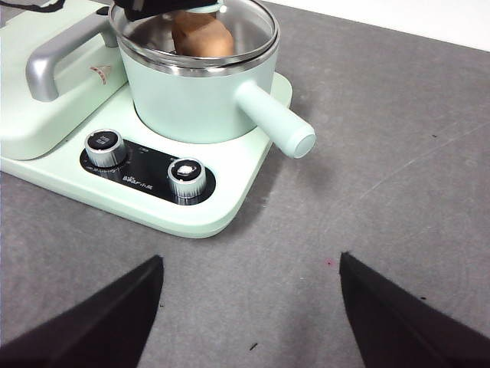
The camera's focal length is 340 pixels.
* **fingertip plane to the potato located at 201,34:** 26 centimeters.
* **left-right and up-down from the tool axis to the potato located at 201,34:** Left 5 centimeters and up 8 centimeters.
